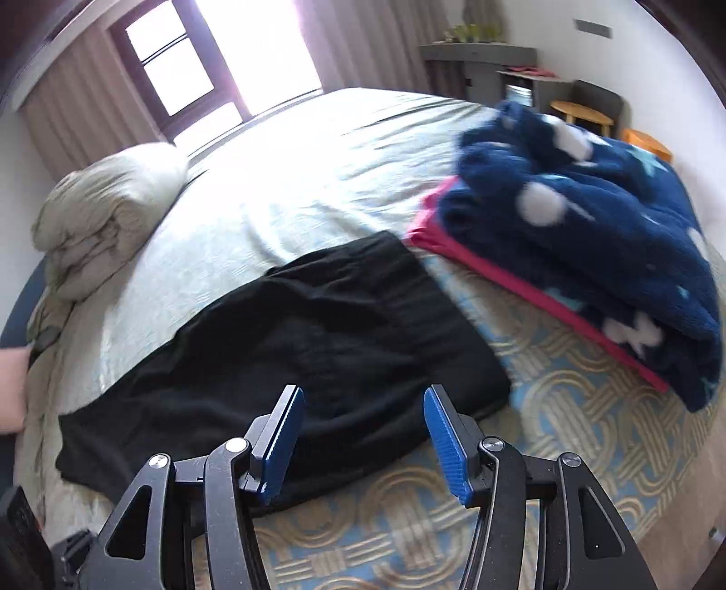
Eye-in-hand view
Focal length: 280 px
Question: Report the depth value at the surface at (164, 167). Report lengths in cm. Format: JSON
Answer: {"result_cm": 71.3}

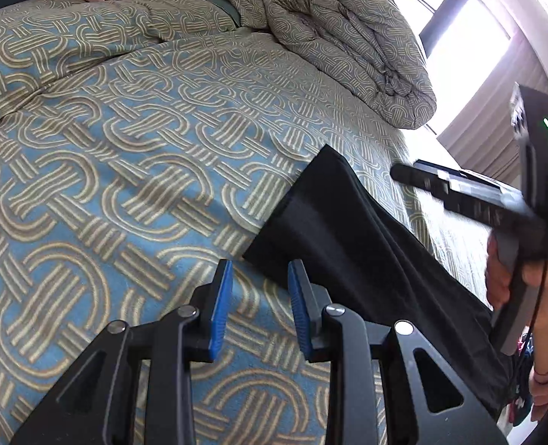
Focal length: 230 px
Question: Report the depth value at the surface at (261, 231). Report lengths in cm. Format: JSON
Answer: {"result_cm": 16.3}

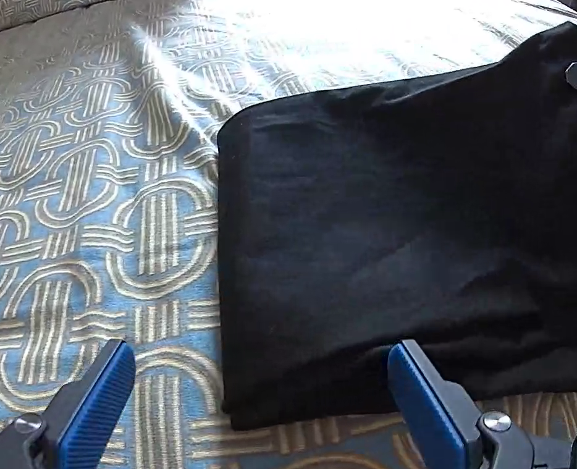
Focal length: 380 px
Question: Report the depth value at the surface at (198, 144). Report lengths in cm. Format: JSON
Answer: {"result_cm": 24.5}

